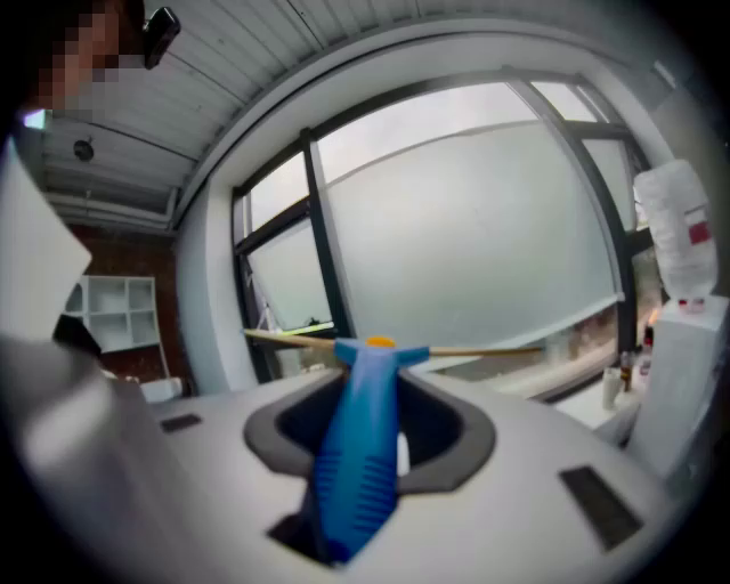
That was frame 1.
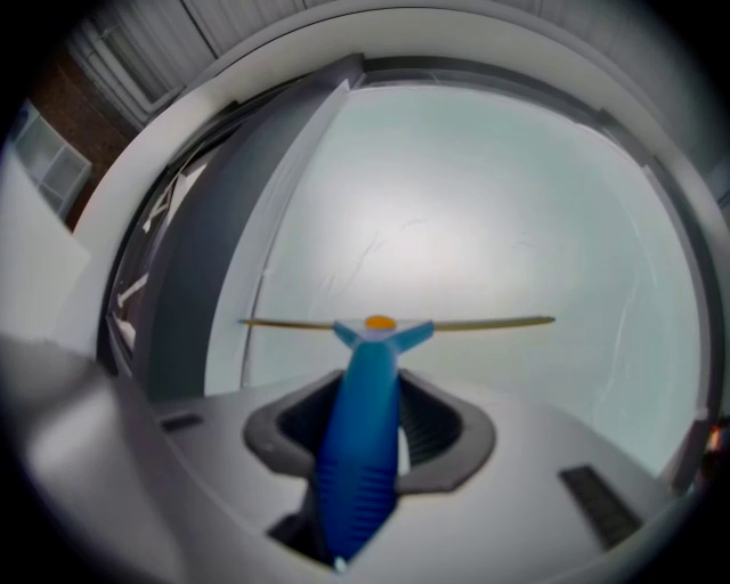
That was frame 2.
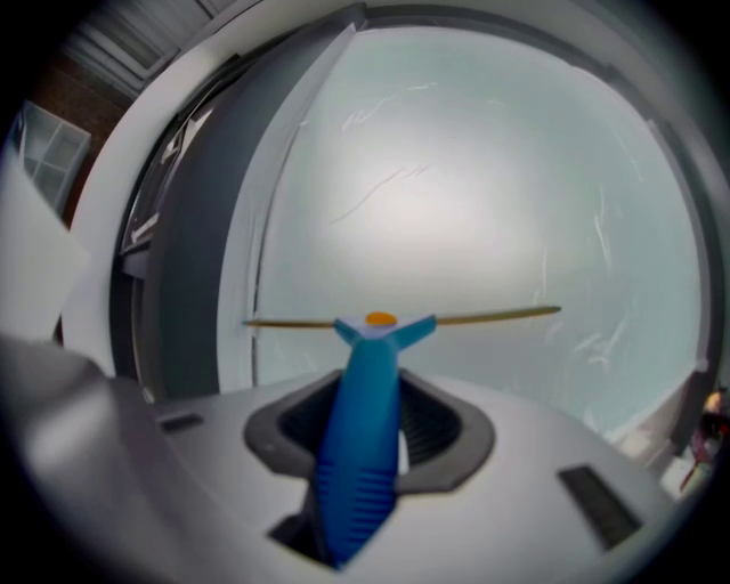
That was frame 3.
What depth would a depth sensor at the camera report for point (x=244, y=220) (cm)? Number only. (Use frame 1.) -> 138.1
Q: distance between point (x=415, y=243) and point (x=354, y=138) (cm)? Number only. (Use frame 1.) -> 94.5
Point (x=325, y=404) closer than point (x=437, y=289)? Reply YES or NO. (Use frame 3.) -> YES.
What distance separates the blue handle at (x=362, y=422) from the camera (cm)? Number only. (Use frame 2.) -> 6.7
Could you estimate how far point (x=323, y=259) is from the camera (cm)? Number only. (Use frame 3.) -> 18.9
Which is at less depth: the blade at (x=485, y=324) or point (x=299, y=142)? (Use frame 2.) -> blade at (x=485, y=324)
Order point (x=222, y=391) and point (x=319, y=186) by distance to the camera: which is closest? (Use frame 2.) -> point (x=222, y=391)
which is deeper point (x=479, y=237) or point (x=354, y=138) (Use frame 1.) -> point (x=354, y=138)
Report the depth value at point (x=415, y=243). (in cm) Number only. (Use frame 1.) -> 86.7
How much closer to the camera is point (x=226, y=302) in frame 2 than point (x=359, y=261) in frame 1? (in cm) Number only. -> 81.3
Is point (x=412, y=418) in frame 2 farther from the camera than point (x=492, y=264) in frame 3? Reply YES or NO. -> NO.
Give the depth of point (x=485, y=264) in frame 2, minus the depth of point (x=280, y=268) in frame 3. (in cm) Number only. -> -3.1
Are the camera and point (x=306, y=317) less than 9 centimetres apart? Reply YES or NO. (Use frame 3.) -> NO.
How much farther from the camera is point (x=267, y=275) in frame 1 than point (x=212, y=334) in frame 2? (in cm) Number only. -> 118.8
